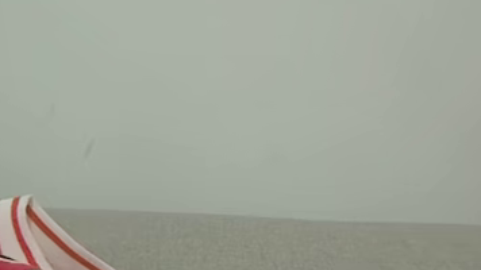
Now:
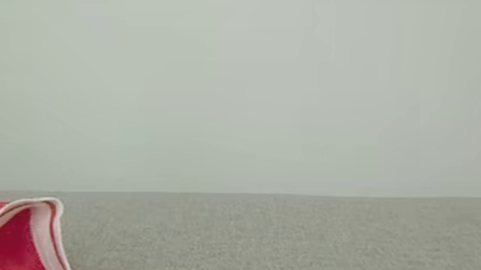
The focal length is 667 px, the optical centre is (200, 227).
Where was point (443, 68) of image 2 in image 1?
[387, 101]
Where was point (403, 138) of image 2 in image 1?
[349, 166]
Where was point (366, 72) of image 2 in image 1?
[315, 103]
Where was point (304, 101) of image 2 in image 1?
[257, 129]
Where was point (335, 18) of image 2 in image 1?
[286, 52]
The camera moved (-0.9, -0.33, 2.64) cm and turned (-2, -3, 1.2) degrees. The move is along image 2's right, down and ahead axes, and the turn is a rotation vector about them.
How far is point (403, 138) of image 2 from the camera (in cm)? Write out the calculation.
Same point in image 1: (349, 166)
Lens distortion: small
With the camera's turn undone = (349, 166) rotated by (2, 3, -1.2) degrees = (385, 138)
Shift in x = 385 - 403 = -18 px
Pixels from centre = 385 - 200 = 185 px
Depth = (focal length · move right - pixels from centre · move ahead) / shift = (667 · (-0.9) - 185 · 2.64) / (-18) = (-600.3 - 488.4) / (-18) = -1088.7 / (-18) = 60.5 cm
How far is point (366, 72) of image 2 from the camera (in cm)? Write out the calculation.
Same point in image 1: (315, 103)
Lens distortion: small
With the camera's turn undone = (315, 103) rotated by (2, 3, -1.2) degrees = (349, 75)
Shift in x = 349 - 366 = -17 px
Pixels from centre = 349 - 200 = 149 px
Depth = (focal length · move right - pixels from centre · move ahead) / shift = (667 · (-0.9) - 149 · 2.64) / (-17) = (-600.3 - 393.36) / (-17) = -993.66 / (-17) = 58.5 cm
